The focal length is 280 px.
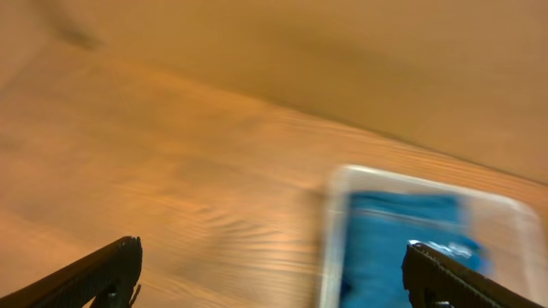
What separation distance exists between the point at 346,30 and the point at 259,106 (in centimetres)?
24.8

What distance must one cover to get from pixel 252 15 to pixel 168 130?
0.27m

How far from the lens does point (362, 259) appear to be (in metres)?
0.39

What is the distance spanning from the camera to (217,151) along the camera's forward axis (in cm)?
54.2

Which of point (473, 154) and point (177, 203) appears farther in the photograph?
point (473, 154)

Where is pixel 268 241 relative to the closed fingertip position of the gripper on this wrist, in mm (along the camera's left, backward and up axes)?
(10, -385, -116)

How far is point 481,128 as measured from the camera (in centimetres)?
49.0

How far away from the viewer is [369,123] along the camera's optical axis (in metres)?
0.56

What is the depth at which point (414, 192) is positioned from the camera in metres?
0.42

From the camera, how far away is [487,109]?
17.76 inches

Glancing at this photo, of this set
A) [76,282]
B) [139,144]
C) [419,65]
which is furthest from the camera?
[139,144]

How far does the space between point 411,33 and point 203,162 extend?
400 millimetres

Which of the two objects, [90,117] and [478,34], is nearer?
[478,34]

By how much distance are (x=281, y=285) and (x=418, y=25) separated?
43.4 centimetres

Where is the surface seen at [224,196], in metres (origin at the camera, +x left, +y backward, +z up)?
(0.091, -0.507, -0.076)

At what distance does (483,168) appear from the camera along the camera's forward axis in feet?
1.88

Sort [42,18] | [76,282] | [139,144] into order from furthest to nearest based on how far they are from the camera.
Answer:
1. [42,18]
2. [139,144]
3. [76,282]

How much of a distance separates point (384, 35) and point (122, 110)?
1.648 feet

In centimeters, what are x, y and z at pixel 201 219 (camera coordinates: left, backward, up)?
(12.8, -48.6, -11.3)

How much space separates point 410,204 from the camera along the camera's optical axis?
41.7 cm

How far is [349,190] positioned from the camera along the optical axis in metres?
0.44

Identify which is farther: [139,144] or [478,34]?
[139,144]

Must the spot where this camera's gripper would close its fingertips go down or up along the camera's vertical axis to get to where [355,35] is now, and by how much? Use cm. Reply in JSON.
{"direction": "up", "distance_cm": 20.8}

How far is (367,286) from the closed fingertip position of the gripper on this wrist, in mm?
347

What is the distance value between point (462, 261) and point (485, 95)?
255mm

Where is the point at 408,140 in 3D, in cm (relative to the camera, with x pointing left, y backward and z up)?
(-27.8, -57.5, 2.9)

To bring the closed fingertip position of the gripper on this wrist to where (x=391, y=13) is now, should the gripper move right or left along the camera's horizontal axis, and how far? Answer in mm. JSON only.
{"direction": "right", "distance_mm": 154}
